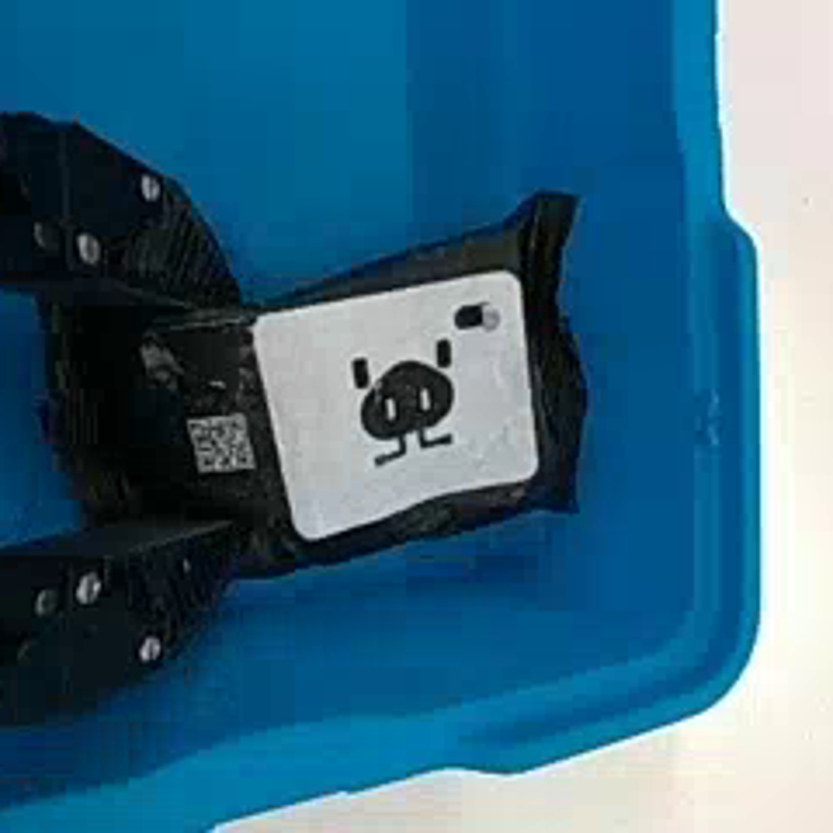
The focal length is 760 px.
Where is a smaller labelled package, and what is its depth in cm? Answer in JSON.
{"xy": [359, 411], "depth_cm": 18.6}
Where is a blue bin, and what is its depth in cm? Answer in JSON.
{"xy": [359, 126], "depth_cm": 22.1}
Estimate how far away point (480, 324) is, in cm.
19.8
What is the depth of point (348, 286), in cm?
18.4
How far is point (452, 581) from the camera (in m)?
0.23
